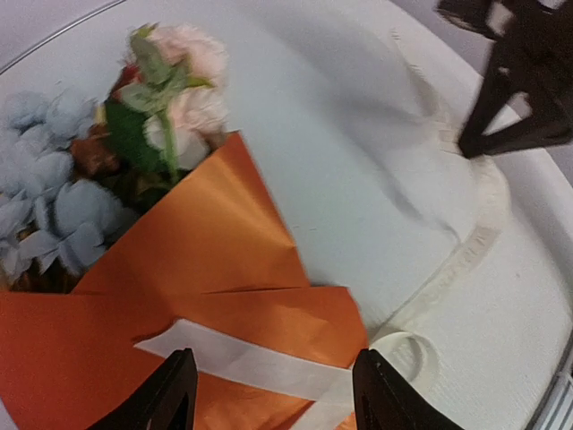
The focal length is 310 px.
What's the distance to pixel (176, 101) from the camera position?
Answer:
0.189 m
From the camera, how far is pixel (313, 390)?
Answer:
0.159 m
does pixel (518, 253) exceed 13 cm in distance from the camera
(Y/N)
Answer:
Y
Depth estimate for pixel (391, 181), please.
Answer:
0.257 m
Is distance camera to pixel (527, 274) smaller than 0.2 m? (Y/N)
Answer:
N
